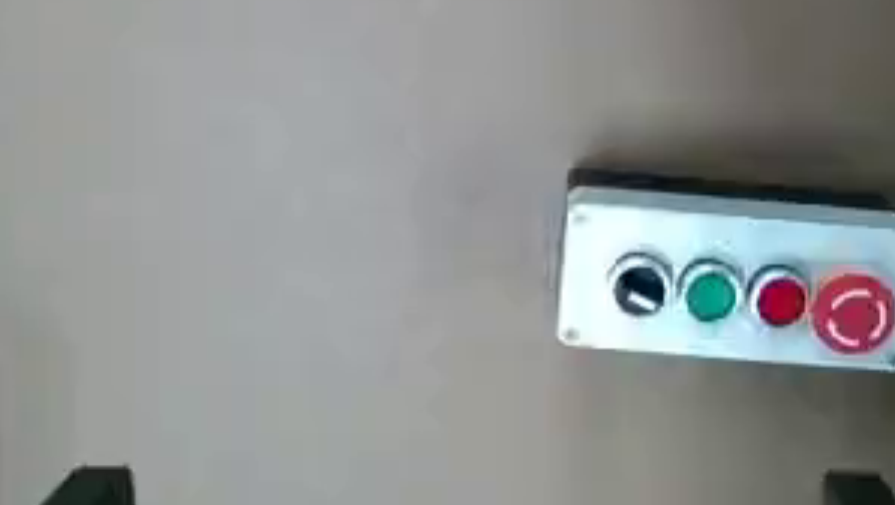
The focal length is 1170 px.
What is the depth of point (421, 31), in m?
0.594
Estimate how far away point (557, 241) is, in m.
0.617
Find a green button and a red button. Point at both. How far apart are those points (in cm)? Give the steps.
Green button: at (713, 293), depth ≈ 54.3 cm
Red button: at (854, 314), depth ≈ 53.5 cm
Gap in the image plane ≈ 6.5 cm
Depth gap = 54.3 − 53.5 = 0.8 cm
Straight-line distance = √(gap in the image plane² + depth gap²) = √(6.5² + 0.8²) = 6.5 cm
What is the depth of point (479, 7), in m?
0.592
